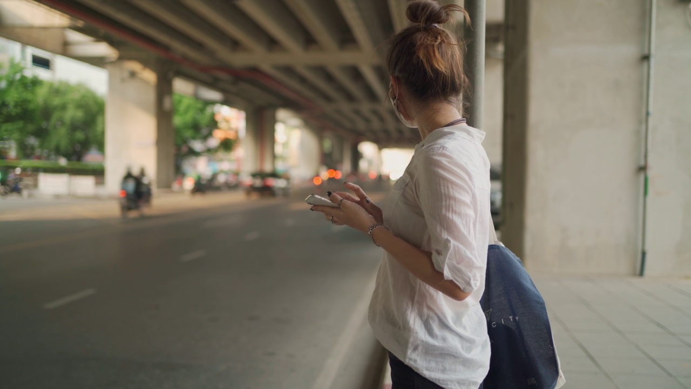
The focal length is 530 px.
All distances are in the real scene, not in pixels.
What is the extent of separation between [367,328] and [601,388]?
3146 millimetres

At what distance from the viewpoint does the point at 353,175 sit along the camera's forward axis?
5981 cm

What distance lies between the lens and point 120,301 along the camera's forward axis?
22.7 ft

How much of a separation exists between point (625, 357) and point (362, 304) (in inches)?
151

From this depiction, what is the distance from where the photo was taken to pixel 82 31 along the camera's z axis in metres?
9.05

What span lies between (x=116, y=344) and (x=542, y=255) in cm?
523

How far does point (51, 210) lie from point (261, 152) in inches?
1789

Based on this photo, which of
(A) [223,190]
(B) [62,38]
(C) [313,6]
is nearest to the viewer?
(B) [62,38]

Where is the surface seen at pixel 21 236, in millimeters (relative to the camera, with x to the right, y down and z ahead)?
(-3821, 494, 6219)

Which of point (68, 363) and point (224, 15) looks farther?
point (224, 15)

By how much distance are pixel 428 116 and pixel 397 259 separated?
18.0 inches

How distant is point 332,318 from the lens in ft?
21.1

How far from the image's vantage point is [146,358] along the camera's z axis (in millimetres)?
4801

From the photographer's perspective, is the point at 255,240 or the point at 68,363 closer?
the point at 68,363

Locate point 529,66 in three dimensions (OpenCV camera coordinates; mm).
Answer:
(2413, -1676, 6914)

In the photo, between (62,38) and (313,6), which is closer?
(62,38)

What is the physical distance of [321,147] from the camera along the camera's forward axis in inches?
2862

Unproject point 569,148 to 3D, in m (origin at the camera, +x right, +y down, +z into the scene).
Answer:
(2.92, -0.60, 6.86)

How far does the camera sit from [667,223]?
619 cm

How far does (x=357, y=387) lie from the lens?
4.38 m

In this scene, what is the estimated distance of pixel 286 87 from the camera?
37.9 meters

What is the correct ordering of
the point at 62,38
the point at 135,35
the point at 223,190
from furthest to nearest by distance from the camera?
the point at 223,190
the point at 135,35
the point at 62,38

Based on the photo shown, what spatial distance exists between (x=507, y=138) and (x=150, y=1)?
592 inches
